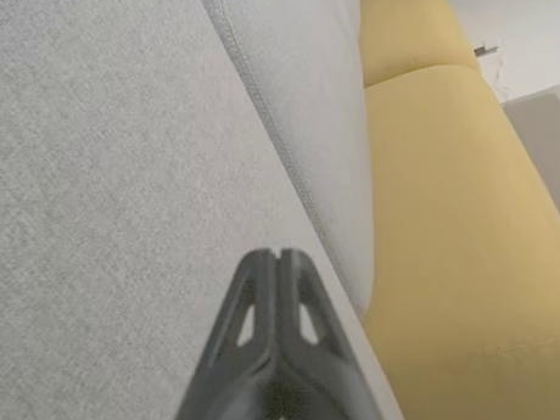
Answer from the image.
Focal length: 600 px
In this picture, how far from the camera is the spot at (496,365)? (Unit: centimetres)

84.8 cm.

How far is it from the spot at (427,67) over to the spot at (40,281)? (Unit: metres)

1.654 m.

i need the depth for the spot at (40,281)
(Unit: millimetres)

206 mm.

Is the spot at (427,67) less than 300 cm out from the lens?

Yes.

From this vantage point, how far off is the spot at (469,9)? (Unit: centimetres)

277.0 cm.

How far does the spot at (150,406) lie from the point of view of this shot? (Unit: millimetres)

243 mm.

